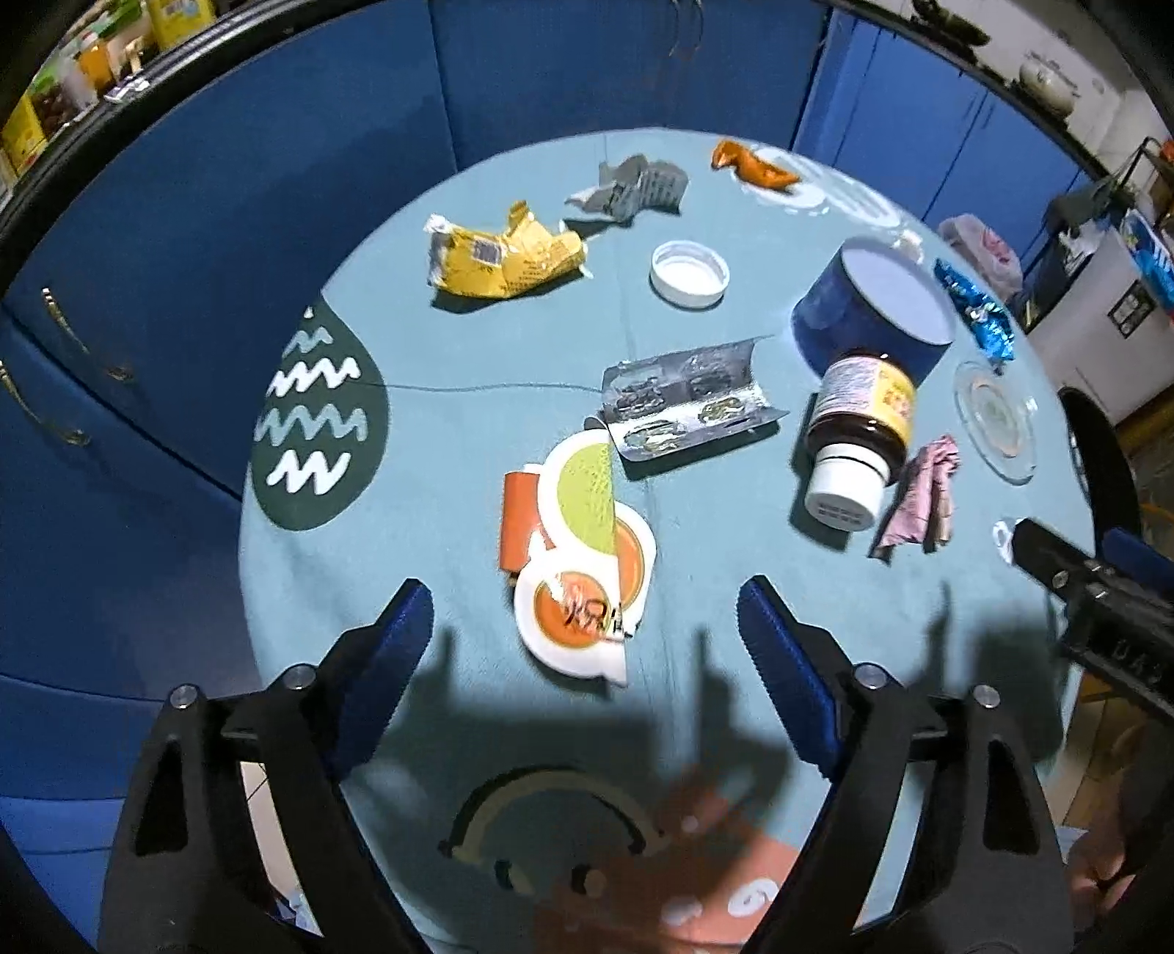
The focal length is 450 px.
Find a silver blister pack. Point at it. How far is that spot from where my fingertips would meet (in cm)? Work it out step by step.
Where the fingertips would meet: at (585, 590), depth ~ 13.1 cm
Silver blister pack: at (687, 401), depth ~ 18.3 cm
Ahead = object depth - fingertip depth = 18.3 - 13.1 = 5.2 cm
Right of the fingertips ~ 4.2 cm
Down from the fingertips ~ -6.4 cm
Distance = sqrt(ahead**2 + right**2 + down**2) = sqrt(5.2**2 + 4.2**2 + (-6.4)**2) = 9.3 cm
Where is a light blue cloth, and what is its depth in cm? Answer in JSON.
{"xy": [470, 346], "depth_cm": 19.8}
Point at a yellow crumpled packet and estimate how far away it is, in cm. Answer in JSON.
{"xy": [500, 254], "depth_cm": 20.0}
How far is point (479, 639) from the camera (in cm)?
14.9
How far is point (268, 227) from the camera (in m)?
0.24
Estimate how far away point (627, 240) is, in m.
0.23
